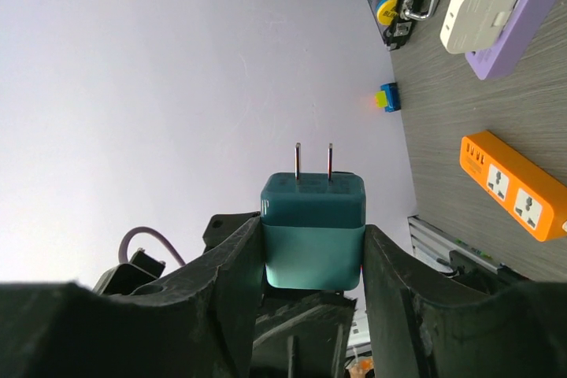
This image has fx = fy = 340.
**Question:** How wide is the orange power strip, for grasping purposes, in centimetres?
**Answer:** 5.6

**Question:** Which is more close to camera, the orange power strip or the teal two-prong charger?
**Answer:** teal two-prong charger

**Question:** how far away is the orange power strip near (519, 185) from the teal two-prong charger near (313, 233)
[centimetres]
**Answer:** 30.3

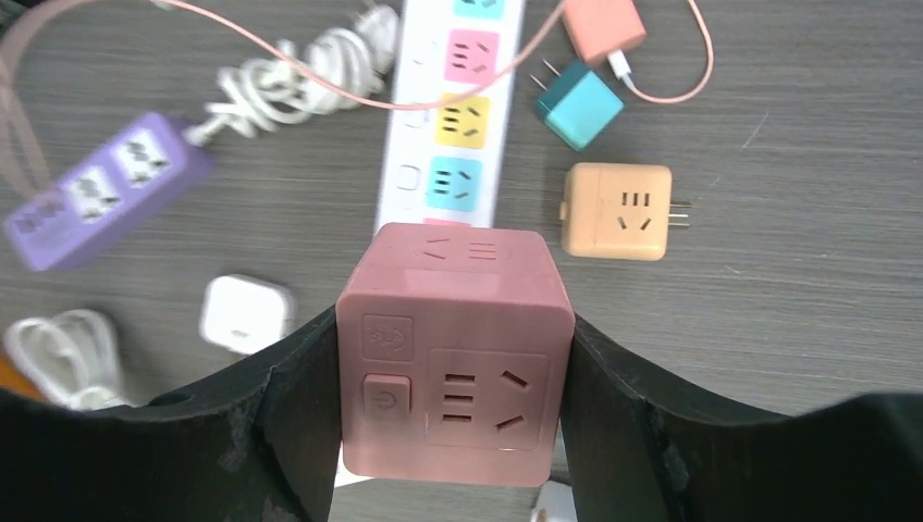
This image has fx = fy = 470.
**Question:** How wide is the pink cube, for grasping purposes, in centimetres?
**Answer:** 5.6

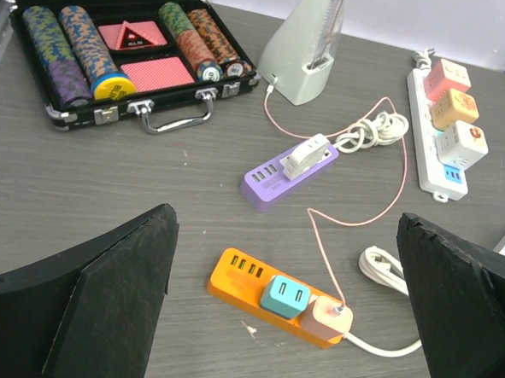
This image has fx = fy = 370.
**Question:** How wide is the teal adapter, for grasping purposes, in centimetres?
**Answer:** 4.4

